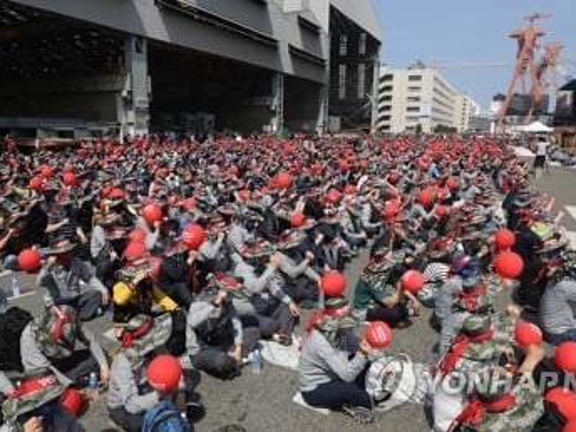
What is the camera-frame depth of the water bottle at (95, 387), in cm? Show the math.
Edge pixels: (94, 372), (94, 399)
Real size across the view ≈ 31.4 cm
Apparent size = 399 - 372 = 27 px
Focal length ≈ 460 px
Distance from the camera = focal length * real size / apparent size = 460 * 31.4 / 27 = 535.0 cm
